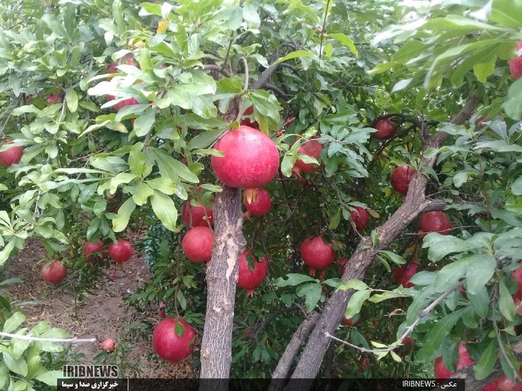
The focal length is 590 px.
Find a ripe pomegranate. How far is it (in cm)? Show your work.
Pixel: (246, 159)
Edge pixels: (211, 161), (278, 156)
Apparent span = √((278 − 211)² + (161 − 156)²) = 67 px
Physical span ≈ 9.4 cm
Distance = focal length × physical span ÷ apparent span = 590 × 9.4 ÷ 67 = 82.8 cm
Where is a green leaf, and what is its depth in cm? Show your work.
Pixel: (294, 280)
Edge pixels: (274, 282), (318, 280)
Apparent span = √((318 − 274)² + (282 − 280)²) = 44 px
Physical span ≈ 7.6 cm
Distance = focal length × physical span ÷ apparent span = 590 × 7.6 ÷ 44 = 101.9 cm
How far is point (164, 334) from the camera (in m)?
1.160
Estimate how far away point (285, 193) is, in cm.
131.1
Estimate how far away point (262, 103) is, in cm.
85.4
